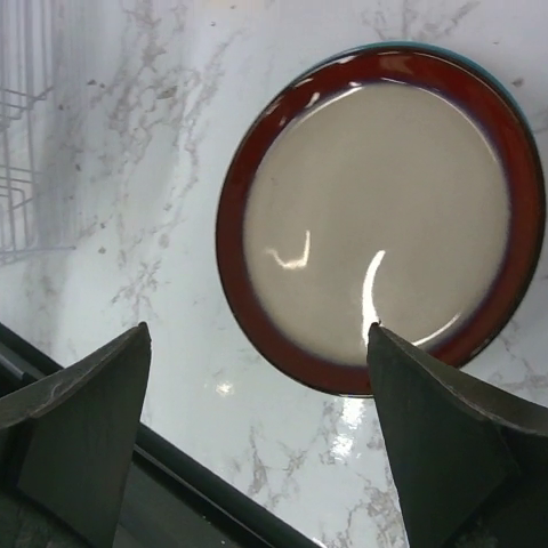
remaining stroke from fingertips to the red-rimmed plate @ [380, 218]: 11.3 cm
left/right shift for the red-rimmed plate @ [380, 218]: right by 7.1 cm
